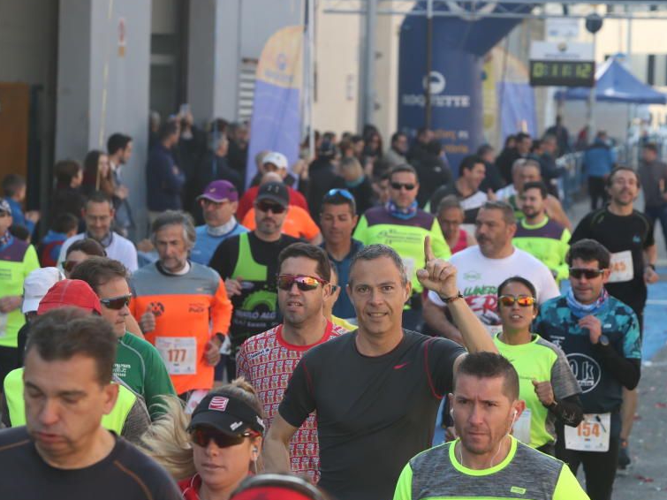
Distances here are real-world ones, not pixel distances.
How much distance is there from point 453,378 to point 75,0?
13.5 metres

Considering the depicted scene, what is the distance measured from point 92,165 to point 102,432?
38.6 feet

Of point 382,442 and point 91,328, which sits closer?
point 91,328

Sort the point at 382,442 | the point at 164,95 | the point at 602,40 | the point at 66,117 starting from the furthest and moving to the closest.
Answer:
1. the point at 602,40
2. the point at 164,95
3. the point at 66,117
4. the point at 382,442

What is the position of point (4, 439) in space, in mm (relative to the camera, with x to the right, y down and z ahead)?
(-759, 437, 3664)

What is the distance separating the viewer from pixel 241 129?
20.5 meters

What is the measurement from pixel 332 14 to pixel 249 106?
7.16 meters

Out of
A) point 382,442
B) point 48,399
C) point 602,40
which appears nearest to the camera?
point 48,399

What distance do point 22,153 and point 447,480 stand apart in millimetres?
14517

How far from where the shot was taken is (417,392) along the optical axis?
218 inches

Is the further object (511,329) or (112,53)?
(112,53)

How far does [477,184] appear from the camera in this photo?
14.8 meters

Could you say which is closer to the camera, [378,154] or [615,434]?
[615,434]

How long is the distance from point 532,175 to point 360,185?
332 centimetres

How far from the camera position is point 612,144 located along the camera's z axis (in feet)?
143

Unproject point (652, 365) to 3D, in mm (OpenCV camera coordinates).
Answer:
(3043, 1100, 15006)

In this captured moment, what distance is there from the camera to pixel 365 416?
5513 mm

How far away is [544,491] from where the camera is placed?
459cm

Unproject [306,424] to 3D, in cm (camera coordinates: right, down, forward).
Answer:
(-10, 68, 612)

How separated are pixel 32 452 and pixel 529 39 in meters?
39.4

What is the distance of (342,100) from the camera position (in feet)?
102

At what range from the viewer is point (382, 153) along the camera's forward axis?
24170mm

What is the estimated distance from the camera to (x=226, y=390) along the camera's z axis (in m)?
4.67
